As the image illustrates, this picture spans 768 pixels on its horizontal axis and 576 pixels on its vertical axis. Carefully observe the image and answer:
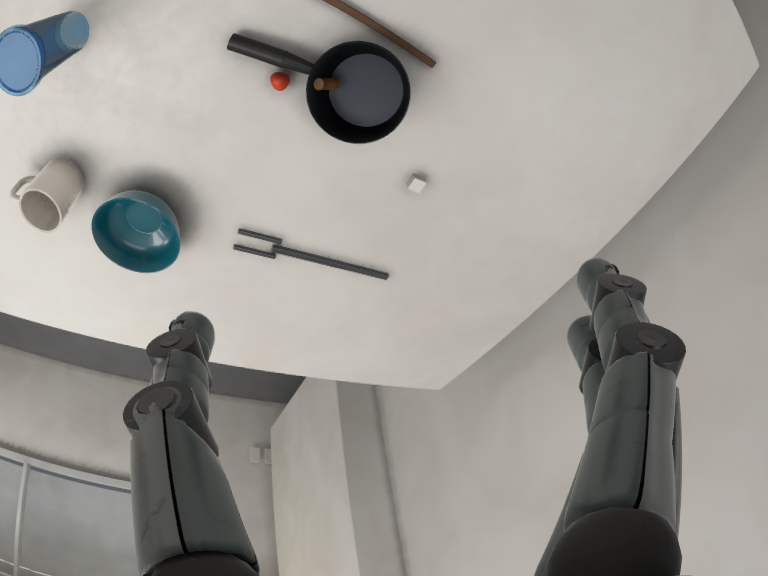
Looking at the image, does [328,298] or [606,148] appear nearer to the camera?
[606,148]

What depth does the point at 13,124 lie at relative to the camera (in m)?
0.313

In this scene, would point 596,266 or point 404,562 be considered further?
point 404,562

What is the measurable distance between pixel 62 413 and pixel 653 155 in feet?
11.687

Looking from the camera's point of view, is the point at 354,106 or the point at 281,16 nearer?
the point at 281,16

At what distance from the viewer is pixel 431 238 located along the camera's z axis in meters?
0.640

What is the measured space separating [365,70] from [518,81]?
21.1cm

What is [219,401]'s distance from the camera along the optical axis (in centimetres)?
285.0

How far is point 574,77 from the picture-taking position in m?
0.428

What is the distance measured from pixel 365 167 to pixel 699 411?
2.701 feet

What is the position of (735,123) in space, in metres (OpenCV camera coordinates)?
(0.835, -0.391, 0.541)

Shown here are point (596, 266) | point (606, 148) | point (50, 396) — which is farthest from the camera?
point (50, 396)

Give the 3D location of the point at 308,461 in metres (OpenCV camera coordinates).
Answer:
(-0.418, 0.960, 1.884)

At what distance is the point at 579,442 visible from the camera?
820 mm

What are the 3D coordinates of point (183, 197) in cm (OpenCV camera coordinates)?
(-30.0, -13.6, 49.3)

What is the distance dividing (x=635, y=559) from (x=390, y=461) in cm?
172.7

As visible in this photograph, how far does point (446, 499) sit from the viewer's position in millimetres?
1198

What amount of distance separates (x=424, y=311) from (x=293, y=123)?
0.492m

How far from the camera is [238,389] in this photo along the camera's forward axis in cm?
284.7

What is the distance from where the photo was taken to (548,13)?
0.355m

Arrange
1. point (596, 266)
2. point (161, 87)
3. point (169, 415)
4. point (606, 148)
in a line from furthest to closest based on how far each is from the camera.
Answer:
point (606, 148) > point (161, 87) > point (596, 266) > point (169, 415)

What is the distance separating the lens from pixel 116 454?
210.4 centimetres

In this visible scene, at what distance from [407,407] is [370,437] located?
258 millimetres
